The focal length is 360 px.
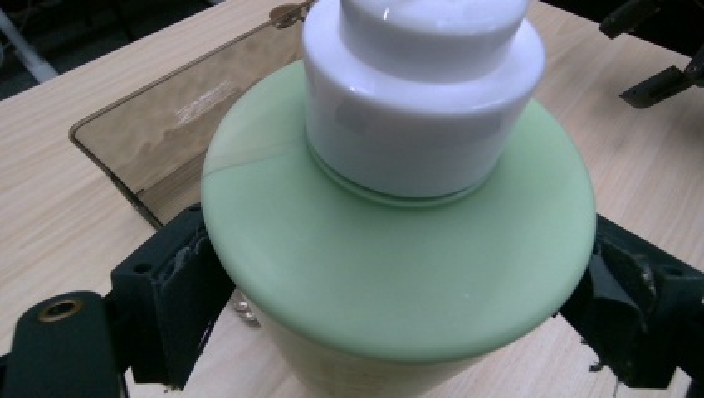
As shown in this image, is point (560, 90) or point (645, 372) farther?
point (560, 90)

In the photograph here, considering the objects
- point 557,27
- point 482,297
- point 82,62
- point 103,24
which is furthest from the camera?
point 103,24

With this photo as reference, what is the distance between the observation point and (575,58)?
402 millimetres

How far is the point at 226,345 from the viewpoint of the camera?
22.4 cm

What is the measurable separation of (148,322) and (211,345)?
181mm

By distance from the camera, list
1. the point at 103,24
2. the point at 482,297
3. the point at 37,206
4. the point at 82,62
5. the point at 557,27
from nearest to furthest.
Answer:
the point at 482,297, the point at 37,206, the point at 557,27, the point at 82,62, the point at 103,24

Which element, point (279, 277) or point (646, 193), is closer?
point (279, 277)

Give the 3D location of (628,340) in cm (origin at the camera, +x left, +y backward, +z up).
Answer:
(-5.1, -6.6, -2.6)

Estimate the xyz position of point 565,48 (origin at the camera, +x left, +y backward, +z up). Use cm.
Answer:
(-24.6, -41.2, 17.4)

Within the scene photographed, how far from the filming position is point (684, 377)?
21.8 cm

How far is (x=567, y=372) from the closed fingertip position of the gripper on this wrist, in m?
0.19

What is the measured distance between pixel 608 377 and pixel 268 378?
0.677 feet

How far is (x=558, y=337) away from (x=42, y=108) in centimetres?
47.6

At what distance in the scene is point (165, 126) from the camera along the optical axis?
27.2 centimetres

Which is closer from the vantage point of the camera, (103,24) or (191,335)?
(191,335)

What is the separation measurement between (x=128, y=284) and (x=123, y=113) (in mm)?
223

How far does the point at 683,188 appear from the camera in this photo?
30.0 centimetres

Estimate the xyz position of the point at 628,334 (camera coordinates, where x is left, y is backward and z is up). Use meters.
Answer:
(-0.051, -0.066, -0.025)

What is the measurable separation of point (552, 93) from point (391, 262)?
1.255 ft

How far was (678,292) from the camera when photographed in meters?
0.06

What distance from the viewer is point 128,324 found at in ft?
0.21

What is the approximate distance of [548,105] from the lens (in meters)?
0.35

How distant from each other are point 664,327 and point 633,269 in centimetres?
1.1

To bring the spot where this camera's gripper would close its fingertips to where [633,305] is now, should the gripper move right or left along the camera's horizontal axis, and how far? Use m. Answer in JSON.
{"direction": "right", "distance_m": 0.042}

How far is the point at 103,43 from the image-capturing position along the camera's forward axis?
1.44 m

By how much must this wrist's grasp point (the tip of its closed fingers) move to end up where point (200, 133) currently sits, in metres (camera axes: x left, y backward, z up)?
(0.137, -0.187, 0.063)

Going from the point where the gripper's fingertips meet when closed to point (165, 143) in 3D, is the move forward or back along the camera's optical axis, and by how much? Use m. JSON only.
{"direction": "forward", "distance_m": 0.166}
